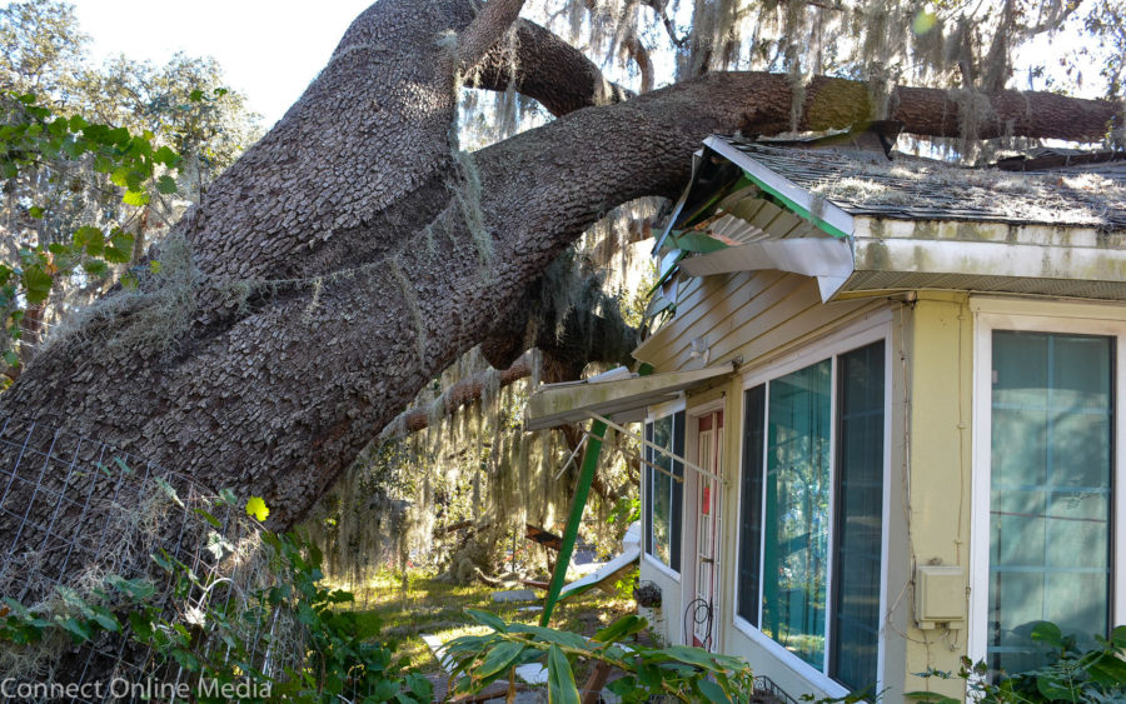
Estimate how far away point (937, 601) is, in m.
3.047
